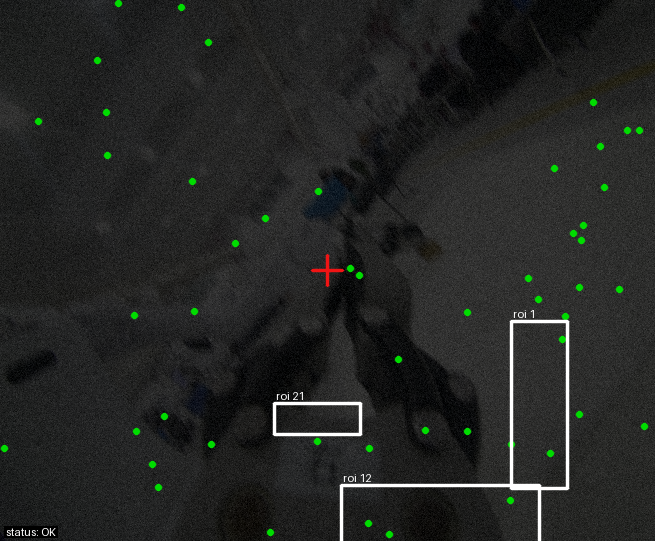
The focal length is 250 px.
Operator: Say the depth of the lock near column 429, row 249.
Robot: Roughly 0.49 meters
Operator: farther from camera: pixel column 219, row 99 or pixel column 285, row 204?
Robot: Pixel column 285, row 204
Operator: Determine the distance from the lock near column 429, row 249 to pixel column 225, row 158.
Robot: Roughly 5.81 meters
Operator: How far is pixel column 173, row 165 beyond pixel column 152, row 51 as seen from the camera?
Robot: Roughly 1.60 meters
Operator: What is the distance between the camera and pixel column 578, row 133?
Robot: Roughly 0.33 meters
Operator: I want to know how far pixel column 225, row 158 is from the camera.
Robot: Roughly 5.21 meters
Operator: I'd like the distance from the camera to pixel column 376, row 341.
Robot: Roughly 0.08 meters
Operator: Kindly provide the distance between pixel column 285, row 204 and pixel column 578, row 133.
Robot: Roughly 6.70 meters
